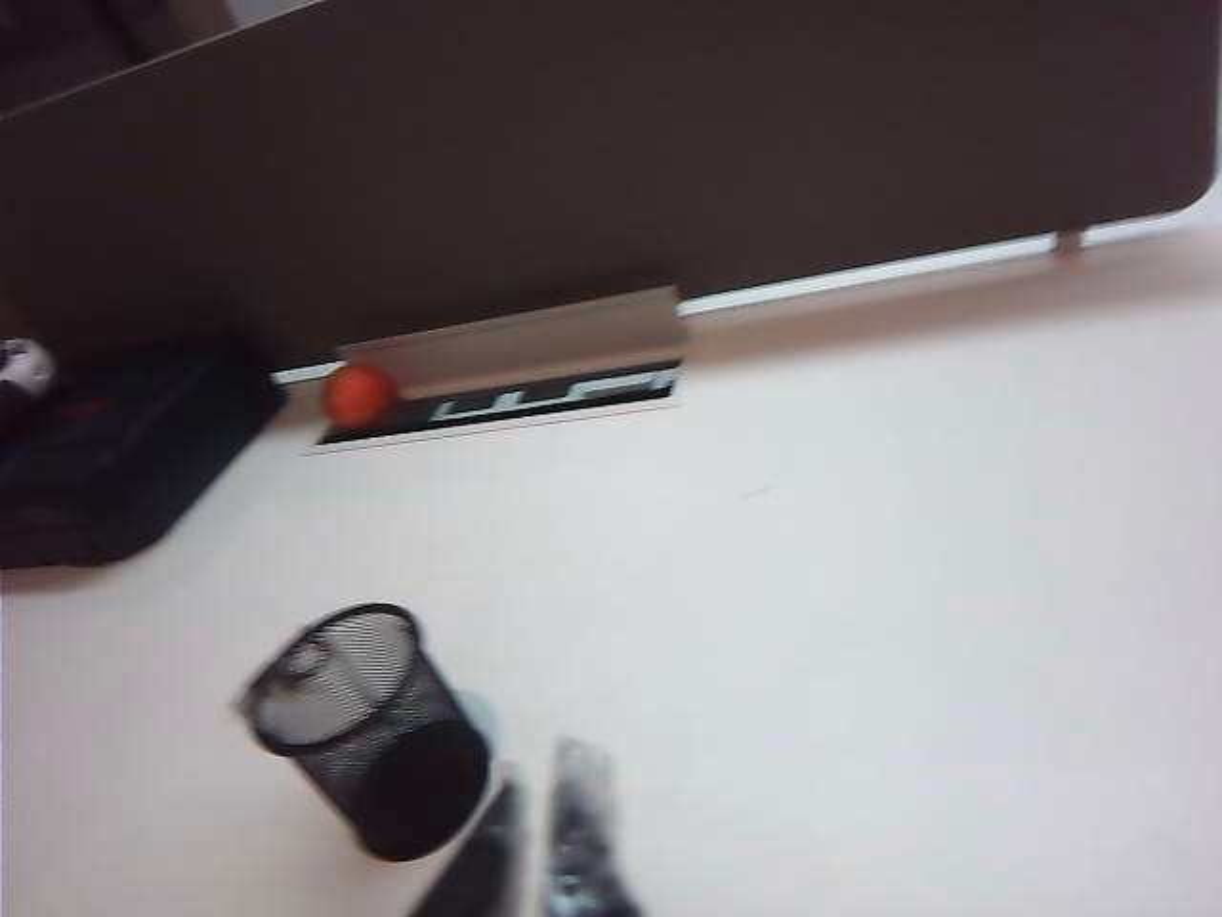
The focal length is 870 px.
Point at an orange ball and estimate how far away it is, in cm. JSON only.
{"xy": [358, 394], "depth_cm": 83.8}
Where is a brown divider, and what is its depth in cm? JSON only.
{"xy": [632, 153], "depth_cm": 72.2}
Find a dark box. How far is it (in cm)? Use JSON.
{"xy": [115, 447], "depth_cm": 77.4}
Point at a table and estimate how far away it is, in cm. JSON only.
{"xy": [898, 575], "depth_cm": 49.2}
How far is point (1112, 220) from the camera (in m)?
0.674
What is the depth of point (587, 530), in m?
0.615
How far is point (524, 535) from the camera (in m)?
0.633
